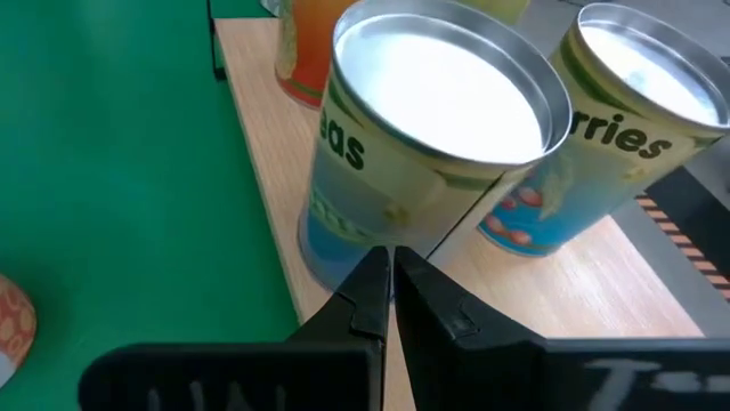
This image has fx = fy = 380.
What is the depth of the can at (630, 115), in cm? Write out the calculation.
True size ≈ 9.0 cm
Edges: (582, 230), (669, 25)
Apparent size = sqrt((669 - 582)^2 + (230 - 25)^2) = 223 px
Depth = focal length * true size / apparent size = 380 * 9.0 / 223 = 15.3 cm
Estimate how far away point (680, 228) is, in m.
1.57
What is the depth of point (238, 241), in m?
0.21
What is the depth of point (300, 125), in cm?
21.0
